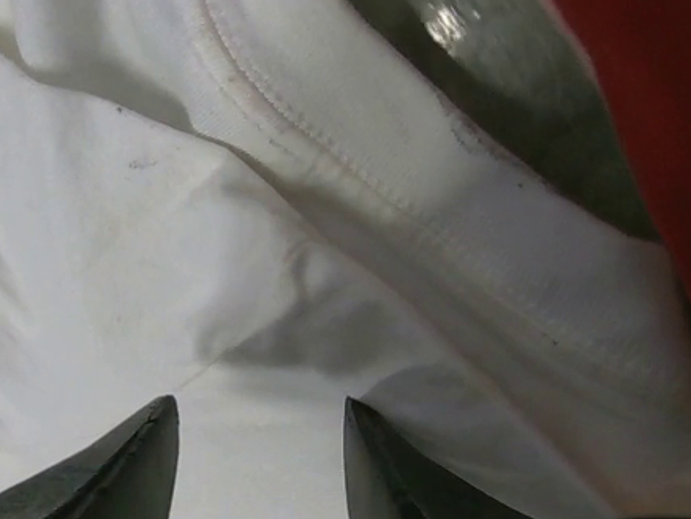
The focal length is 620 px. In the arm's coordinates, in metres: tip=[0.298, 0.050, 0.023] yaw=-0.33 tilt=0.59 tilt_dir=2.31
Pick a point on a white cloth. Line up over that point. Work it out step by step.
White cloth: at (76, 189)
Going straight down, the gripper lands at: (281, 388)
Gap right in the image ≈ -0.059 m
Gap up in the image ≈ 0.042 m
Image right, in the arm's axes = (cos(yaw), sin(yaw)) = (cos(-0.33), sin(-0.33)) = (0.946, -0.324)
Image up, in the arm's axes = (-sin(yaw), cos(yaw)) = (0.324, 0.946)
Move = gap right * image right + gap up * image up = -0.059 * (0.946, -0.324) + 0.042 * (0.324, 0.946) = (-0.042, 0.059) m
New position = tip + move = (0.298, 0.050) + (-0.042, 0.059) = (0.256, 0.109) m
Length of the move = sqrt((-0.042)^2 + 0.059^2) = 0.072 m
Lined up already (within 0.02 m)? 0.072 >= 0.02, so no
